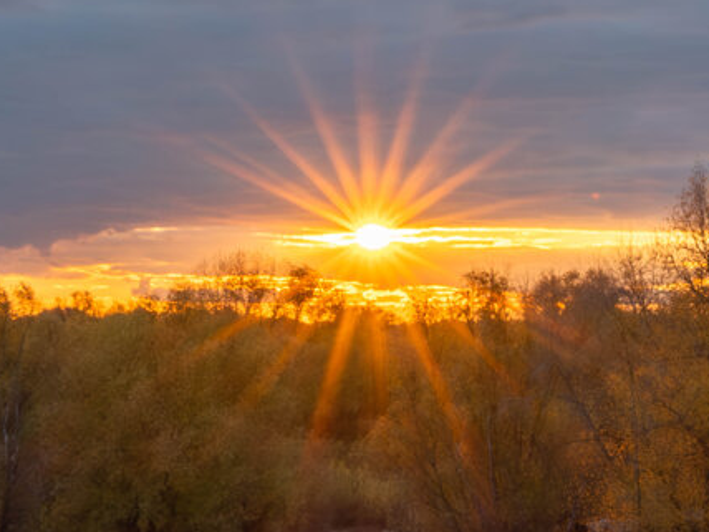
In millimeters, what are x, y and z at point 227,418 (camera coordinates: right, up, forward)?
(-5706, -7090, 59674)

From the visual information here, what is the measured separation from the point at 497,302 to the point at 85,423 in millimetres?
21489

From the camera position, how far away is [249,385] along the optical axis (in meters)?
64.5

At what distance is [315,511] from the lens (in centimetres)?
7185

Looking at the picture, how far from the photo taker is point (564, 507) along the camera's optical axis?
47.7 m

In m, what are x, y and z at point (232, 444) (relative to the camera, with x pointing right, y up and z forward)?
(-5.44, -8.28, 59.37)

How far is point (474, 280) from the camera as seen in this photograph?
1840 inches

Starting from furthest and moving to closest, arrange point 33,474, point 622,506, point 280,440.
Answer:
point 280,440 → point 33,474 → point 622,506

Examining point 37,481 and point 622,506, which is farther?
point 37,481

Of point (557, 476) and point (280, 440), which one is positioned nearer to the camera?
point (557, 476)

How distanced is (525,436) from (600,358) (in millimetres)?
16885

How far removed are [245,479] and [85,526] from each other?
7331mm

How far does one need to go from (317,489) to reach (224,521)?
13.0 meters

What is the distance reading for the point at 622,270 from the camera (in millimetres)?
59070

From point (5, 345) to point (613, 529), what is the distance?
2691 cm

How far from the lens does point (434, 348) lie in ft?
162

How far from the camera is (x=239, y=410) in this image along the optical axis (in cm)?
6190

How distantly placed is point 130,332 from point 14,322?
576 centimetres

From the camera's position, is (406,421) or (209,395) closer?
(406,421)

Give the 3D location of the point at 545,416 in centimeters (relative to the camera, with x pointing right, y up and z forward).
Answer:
(735, -577, 4704)

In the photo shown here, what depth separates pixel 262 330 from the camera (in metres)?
69.8

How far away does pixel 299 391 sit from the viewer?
7983 cm

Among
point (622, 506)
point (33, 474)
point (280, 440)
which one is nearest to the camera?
point (622, 506)
